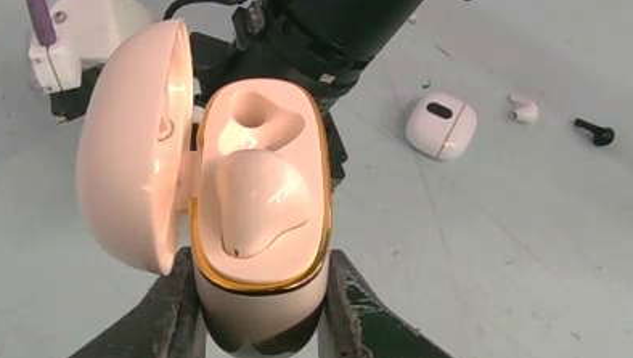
how far away is the spot at (522, 150) from the camera in this shot
Answer:
~51.8 cm
Give me the range from the camera to the spot at (291, 206).
Answer:
~10.6 cm
how much deeper in the frame is the spot at (463, 61) than the spot at (296, 256)
Answer:
~46.3 cm
Compared with the spot at (100, 31), is the spot at (71, 236) closer to the camera?
Answer:
no
